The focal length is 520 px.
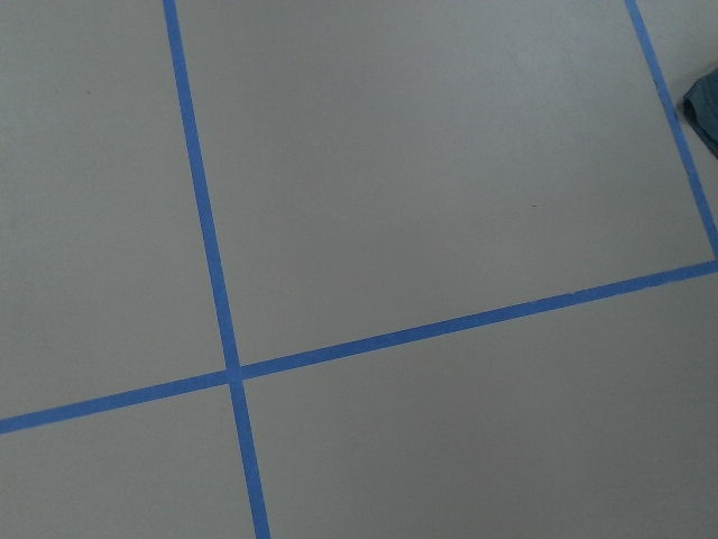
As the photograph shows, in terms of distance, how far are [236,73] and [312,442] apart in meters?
0.300

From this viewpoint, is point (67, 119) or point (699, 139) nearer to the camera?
point (67, 119)

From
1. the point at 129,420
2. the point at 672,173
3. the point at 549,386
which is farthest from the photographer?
the point at 672,173

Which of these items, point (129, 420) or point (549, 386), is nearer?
point (129, 420)

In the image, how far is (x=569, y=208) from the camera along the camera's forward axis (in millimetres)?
429

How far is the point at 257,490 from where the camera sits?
375 millimetres

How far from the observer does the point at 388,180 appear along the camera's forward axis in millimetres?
423

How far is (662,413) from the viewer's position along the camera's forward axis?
0.404 m

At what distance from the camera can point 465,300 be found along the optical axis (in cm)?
40.9

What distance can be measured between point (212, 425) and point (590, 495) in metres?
0.285

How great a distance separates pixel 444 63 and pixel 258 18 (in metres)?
0.162

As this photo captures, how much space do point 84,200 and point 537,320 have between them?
36.5cm

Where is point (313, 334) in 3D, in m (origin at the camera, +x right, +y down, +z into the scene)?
(-0.035, 0.047, 0.397)

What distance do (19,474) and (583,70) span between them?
54.6 centimetres

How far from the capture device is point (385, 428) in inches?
15.29

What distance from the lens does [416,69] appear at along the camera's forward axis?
44.2 cm

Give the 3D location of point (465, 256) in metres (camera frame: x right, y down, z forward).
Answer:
(0.084, -0.013, 0.416)

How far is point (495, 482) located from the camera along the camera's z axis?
38.7cm

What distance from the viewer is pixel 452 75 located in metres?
0.443

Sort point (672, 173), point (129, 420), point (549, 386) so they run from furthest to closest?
1. point (672, 173)
2. point (549, 386)
3. point (129, 420)

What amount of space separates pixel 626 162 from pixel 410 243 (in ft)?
0.655

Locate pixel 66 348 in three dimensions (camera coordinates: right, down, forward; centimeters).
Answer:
(-21.5, 5.6, 38.2)

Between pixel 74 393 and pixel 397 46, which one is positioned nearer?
pixel 74 393
